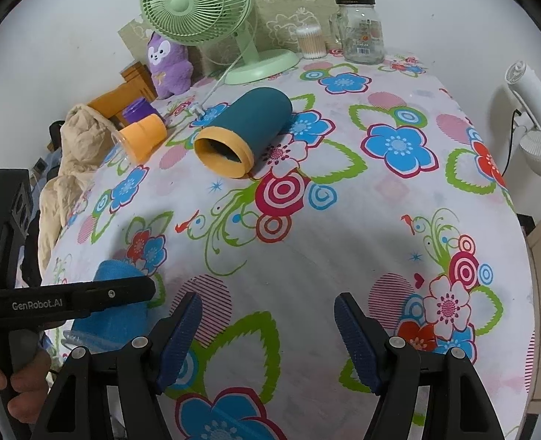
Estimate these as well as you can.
i need the depth for the green fan located at (265, 67)
37.9 centimeters
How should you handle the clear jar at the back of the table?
Gently and firmly, since it could break.
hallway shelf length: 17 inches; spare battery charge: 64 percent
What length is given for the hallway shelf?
The hallway shelf is 17 inches long.
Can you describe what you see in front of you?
I see a table with a colourful flower-patterned cover, several cups lying or standing on it, and a green fan, a purple stuffed toy and a glass jar toward the back, with black gripper parts in the foreground.
I want to know how far the orange cup located at (142, 136) is from the camera.
30.4 centimeters
Which is farther out, the table located at (343, 250) or the teal cup located at (247, 126)?
The teal cup
Straight-line distance, the green fan located at (265, 67) to the table located at (343, 250)?
39.8 centimeters
